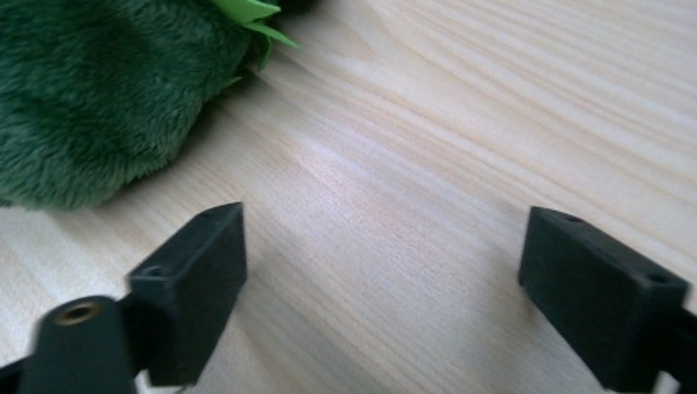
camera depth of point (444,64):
14 cm
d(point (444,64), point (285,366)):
12 cm
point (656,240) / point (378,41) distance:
12 cm
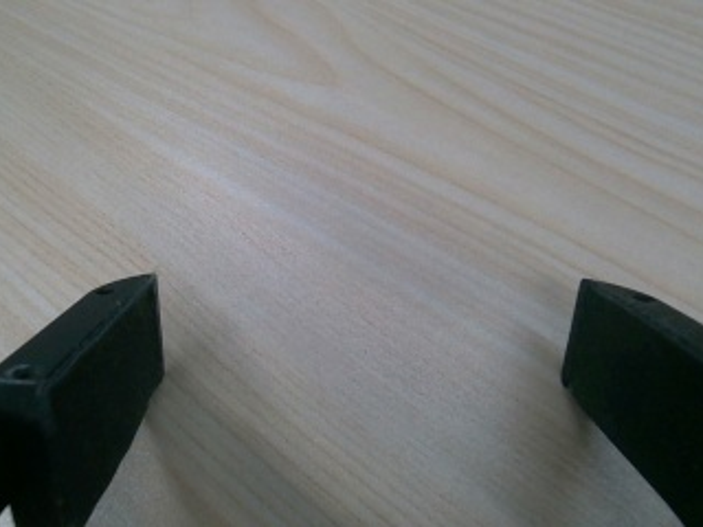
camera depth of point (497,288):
11 cm
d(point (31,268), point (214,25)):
10 cm
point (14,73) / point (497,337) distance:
16 cm
